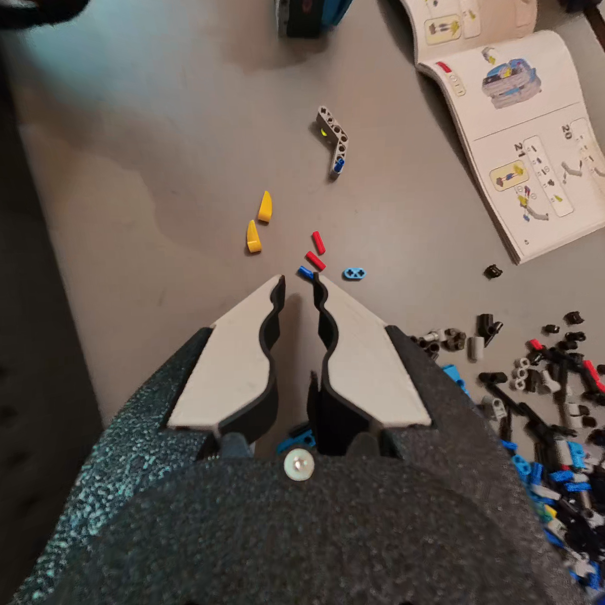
the spot at (551, 209) compared to the spot at (218, 385), nearer: spot at (218, 385)
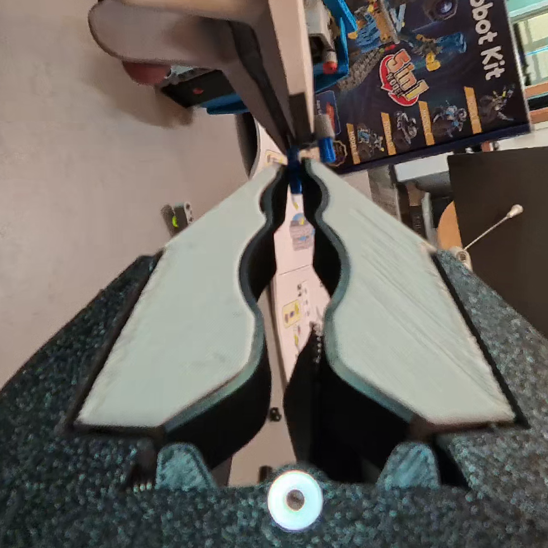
the spot at (520, 353) compared to the spot at (168, 75), nearer: spot at (520, 353)
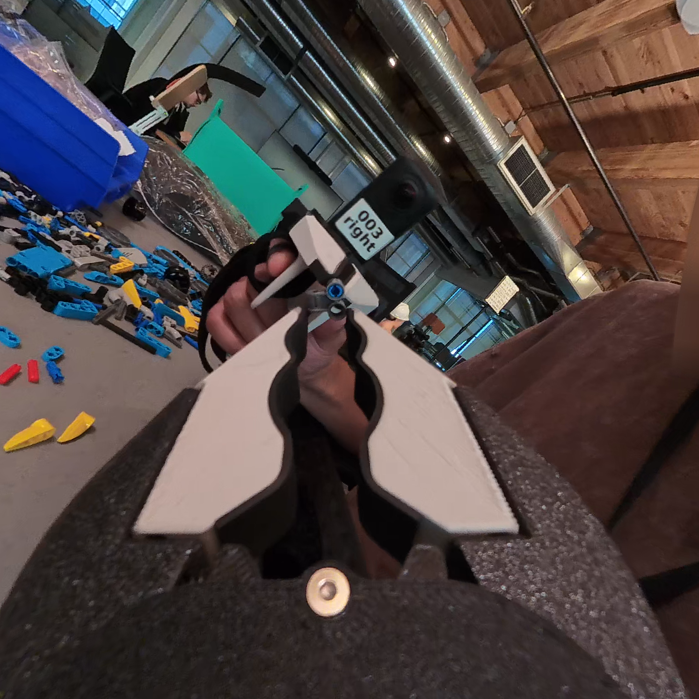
the spot at (261, 356) compared to the spot at (127, 93), nearer: spot at (261, 356)
